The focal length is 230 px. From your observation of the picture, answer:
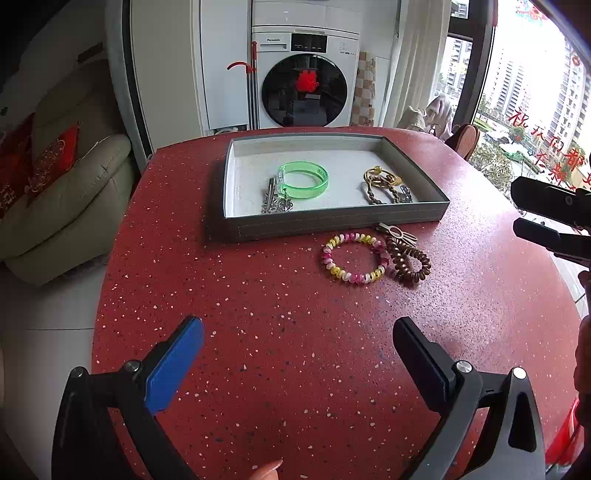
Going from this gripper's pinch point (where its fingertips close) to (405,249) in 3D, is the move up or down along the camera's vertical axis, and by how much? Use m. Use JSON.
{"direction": "up", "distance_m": 0.039}

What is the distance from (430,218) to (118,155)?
40.27 inches

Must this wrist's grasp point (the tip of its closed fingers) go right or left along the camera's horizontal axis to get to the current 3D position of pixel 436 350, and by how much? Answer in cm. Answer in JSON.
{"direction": "right", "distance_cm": 5.6}

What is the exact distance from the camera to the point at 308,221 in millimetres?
239

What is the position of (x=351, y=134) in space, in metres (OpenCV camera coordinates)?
(0.100, -0.220, 0.377)

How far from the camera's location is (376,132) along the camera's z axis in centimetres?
48.8

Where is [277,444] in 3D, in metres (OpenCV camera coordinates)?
(-0.015, 0.143, 0.125)

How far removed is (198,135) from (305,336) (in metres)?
1.020

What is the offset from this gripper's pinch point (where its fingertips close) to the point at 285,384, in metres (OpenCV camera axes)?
(-0.009, 0.068, 0.026)

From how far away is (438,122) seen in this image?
0.766 metres

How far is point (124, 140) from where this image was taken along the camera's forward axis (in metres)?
0.712

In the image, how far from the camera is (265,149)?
0.369m

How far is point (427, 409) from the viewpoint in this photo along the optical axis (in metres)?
0.137

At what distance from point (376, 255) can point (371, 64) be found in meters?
1.448

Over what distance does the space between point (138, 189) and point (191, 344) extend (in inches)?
13.93

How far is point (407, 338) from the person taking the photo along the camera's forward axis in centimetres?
8.9

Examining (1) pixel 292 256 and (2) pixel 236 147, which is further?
(2) pixel 236 147

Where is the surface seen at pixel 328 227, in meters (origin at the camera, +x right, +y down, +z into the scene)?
(0.034, -0.028, 0.251)

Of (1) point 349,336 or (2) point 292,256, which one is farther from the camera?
(2) point 292,256

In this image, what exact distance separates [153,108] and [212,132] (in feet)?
1.612

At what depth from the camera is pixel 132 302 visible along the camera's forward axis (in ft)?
0.629

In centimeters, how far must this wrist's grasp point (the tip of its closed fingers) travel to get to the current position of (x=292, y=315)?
6.8

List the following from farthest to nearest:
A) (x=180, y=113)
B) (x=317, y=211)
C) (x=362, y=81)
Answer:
(x=362, y=81) → (x=180, y=113) → (x=317, y=211)

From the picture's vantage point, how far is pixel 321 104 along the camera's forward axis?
3.710 ft

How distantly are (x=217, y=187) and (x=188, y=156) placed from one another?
15.0cm

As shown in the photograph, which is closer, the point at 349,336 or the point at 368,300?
the point at 349,336

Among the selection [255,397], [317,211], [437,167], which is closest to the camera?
[255,397]
